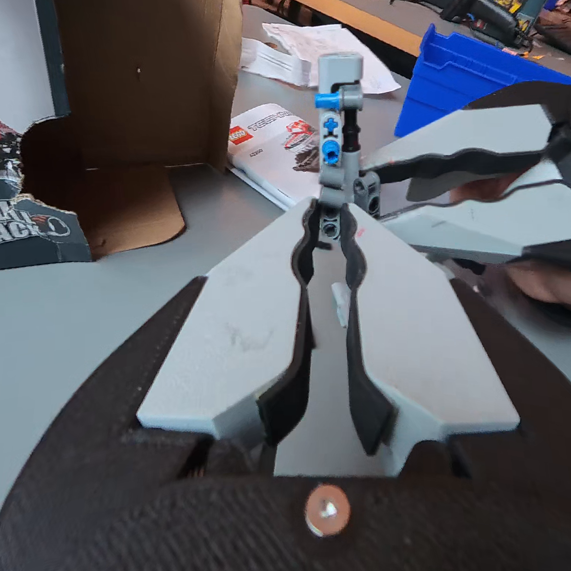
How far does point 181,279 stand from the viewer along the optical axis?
0.789 ft

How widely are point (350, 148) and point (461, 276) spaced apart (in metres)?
0.204

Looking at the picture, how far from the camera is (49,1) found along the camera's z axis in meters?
0.138

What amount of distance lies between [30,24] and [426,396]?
17.8 centimetres

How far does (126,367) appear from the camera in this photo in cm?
7.9

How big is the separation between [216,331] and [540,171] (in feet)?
0.534

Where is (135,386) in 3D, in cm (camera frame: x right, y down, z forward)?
(-2.6, 1.7, 7.6)

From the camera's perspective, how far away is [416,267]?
3.75 inches

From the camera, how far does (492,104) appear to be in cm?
15.6

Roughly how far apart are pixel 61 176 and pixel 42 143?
23 mm

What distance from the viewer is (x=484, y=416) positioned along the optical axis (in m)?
0.064

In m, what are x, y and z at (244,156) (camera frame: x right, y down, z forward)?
(-0.031, -0.108, 0.311)

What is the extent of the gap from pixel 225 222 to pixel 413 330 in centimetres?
22.1

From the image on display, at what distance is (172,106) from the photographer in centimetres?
27.1

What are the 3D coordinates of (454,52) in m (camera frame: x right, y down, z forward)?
(0.254, -0.350, 0.513)

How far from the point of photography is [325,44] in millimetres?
607

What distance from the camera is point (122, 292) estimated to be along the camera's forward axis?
0.227 metres
